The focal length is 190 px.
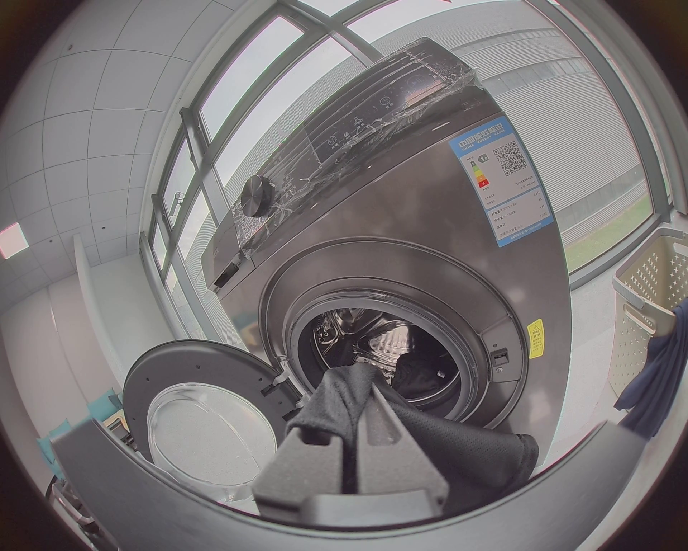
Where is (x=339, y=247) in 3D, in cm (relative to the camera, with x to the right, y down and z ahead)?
(-0.6, -3.3, 22.0)

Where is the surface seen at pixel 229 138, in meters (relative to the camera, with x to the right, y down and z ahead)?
(-0.957, -1.133, 1.168)

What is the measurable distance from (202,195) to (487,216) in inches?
85.55

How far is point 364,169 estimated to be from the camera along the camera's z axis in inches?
6.80

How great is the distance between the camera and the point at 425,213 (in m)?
0.166

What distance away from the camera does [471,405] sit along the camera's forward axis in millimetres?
207

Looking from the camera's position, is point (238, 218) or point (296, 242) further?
point (238, 218)

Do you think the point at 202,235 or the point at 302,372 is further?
the point at 202,235

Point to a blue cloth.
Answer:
[657, 380]

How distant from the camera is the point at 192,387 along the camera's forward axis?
26.8cm

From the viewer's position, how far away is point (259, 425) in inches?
11.75

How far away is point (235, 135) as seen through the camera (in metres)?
1.151

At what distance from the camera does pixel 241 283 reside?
1.061 feet

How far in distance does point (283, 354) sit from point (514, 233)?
418mm

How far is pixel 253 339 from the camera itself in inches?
15.07

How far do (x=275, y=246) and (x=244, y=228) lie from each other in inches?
2.71

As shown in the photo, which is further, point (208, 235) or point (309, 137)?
point (208, 235)

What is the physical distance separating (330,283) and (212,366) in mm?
292
